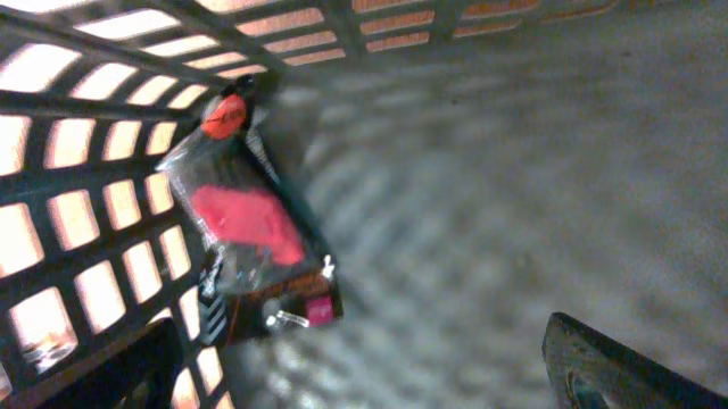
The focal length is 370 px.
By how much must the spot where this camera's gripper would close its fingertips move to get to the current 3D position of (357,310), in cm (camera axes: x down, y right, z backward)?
(2.7, -0.3, -11.9)

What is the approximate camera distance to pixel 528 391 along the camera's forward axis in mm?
217

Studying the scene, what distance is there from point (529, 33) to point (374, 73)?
7.4 cm

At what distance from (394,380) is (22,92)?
0.708ft

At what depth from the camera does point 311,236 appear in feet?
0.66

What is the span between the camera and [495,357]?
0.701 ft

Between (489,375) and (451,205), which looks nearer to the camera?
(451,205)

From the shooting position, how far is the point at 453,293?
0.21 m

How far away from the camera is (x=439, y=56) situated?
175 mm

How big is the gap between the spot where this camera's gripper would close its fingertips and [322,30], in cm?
9.9

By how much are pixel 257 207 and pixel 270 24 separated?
89 millimetres

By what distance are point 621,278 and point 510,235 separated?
64 millimetres

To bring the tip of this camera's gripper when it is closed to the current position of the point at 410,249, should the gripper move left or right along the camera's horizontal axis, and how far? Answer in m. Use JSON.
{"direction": "right", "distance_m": 0.026}

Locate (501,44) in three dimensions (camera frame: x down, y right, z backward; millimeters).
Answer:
(-75, 64, -172)

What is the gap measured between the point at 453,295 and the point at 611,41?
0.15m

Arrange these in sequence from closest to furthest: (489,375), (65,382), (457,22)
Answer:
1. (65,382)
2. (457,22)
3. (489,375)

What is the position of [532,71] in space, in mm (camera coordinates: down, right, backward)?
(-64, 81, -176)

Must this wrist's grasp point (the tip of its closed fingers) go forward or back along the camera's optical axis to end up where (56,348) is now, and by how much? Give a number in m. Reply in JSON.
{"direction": "forward", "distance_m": 0.027}

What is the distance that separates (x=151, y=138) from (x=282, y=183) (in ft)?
0.21

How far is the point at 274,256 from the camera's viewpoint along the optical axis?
0.19 m

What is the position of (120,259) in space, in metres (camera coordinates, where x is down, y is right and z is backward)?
(0.023, -0.102, -0.153)

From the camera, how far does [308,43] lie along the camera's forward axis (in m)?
0.14

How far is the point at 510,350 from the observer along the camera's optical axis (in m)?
0.21

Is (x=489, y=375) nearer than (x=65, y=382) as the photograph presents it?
No

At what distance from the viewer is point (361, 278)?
0.21 meters

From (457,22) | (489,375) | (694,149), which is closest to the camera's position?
(457,22)

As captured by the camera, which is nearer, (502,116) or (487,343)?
(502,116)
